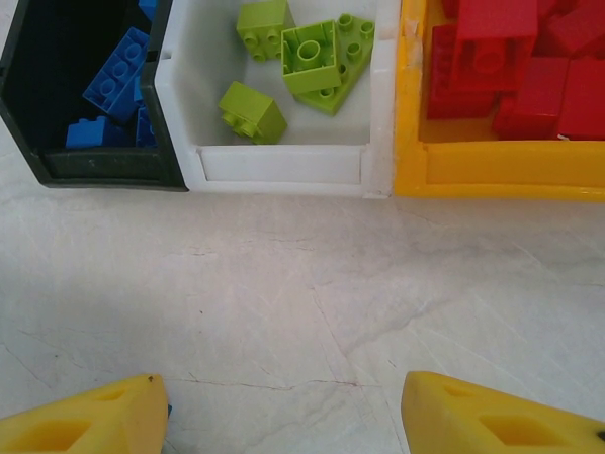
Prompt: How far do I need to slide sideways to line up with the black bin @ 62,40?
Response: left 15.5 centimetres

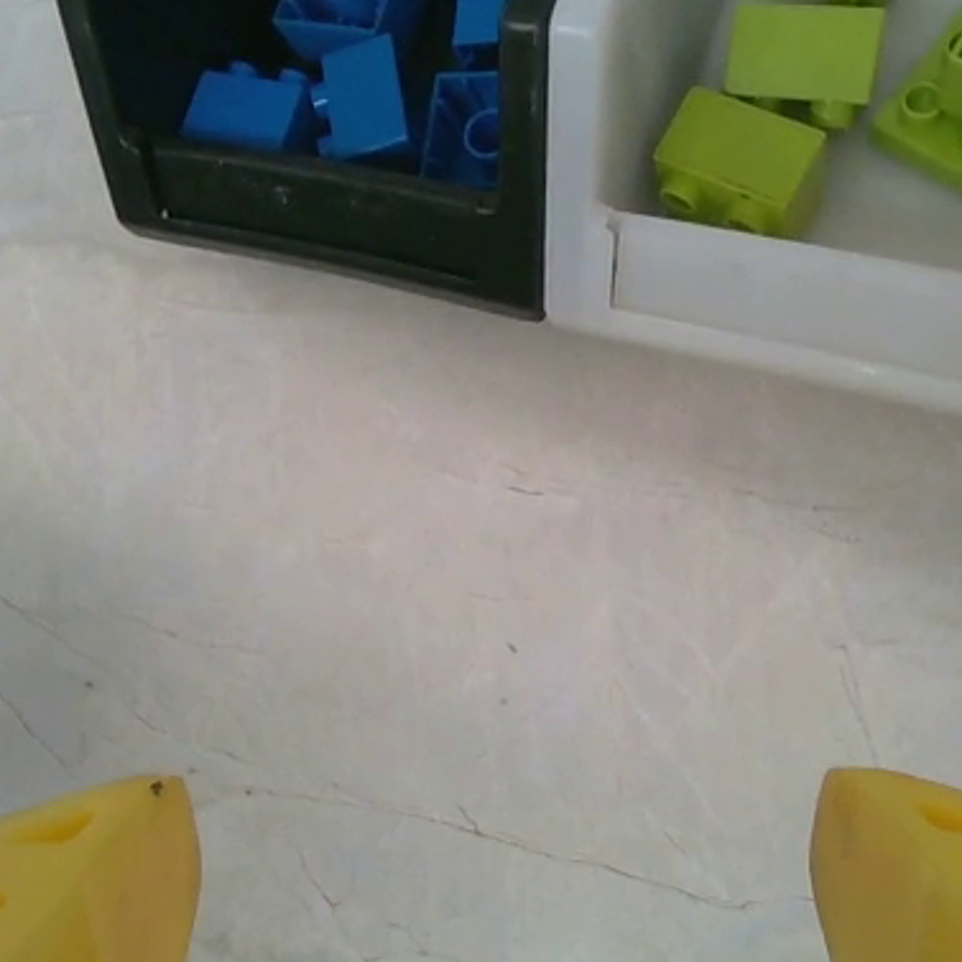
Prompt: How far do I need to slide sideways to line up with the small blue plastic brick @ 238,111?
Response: left 6.6 centimetres

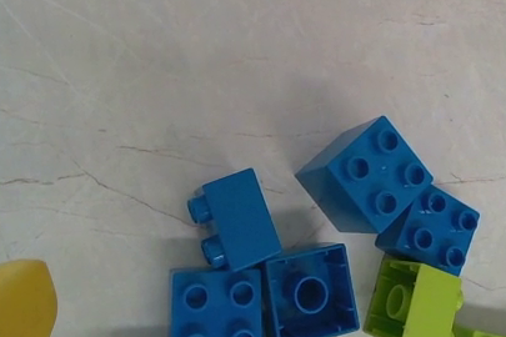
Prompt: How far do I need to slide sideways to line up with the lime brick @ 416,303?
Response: right 4.5 centimetres

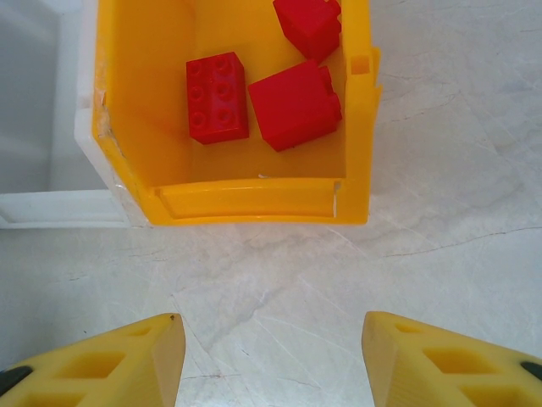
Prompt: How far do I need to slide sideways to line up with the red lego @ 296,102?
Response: right 1.3 centimetres

